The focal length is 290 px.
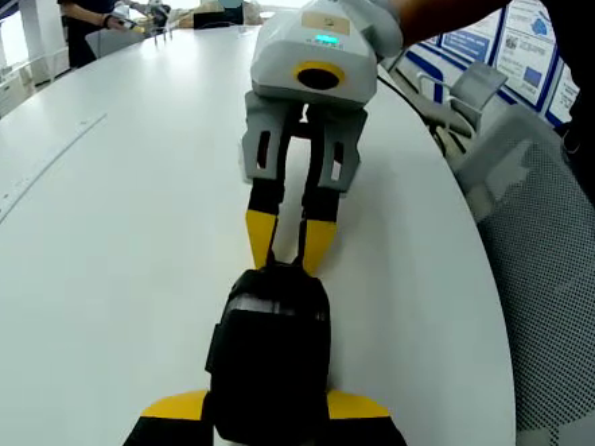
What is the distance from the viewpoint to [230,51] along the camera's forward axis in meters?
0.791

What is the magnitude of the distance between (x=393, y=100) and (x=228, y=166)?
44.8 cm

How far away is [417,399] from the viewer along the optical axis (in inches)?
6.28

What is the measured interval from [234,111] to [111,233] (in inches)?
11.10

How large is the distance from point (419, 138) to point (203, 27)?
1.667 meters

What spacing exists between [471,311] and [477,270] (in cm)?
5.5

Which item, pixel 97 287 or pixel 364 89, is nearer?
pixel 364 89

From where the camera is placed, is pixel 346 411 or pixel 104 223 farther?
pixel 104 223

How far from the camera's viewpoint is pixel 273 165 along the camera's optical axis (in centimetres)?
19.5

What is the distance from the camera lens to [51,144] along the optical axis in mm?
342

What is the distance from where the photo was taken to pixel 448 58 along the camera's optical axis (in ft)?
7.964

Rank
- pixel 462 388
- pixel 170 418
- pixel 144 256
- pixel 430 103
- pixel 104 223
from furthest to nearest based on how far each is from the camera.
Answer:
pixel 430 103, pixel 104 223, pixel 144 256, pixel 462 388, pixel 170 418

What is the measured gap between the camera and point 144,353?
0.154m

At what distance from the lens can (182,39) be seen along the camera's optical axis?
1052 millimetres

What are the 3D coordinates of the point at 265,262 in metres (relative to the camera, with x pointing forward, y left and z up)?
(0.200, 0.022, -0.028)

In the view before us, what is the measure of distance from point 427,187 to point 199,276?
0.283 m

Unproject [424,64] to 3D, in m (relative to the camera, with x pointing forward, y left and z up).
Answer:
(2.907, -1.601, 2.025)

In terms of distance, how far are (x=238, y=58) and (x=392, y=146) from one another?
1.868 ft

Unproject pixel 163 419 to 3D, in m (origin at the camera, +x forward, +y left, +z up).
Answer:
(0.071, 0.045, -0.065)

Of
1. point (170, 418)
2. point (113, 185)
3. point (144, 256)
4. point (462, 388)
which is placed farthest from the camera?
point (113, 185)

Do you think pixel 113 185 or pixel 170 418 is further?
pixel 113 185

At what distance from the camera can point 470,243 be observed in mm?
274

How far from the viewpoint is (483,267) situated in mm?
253
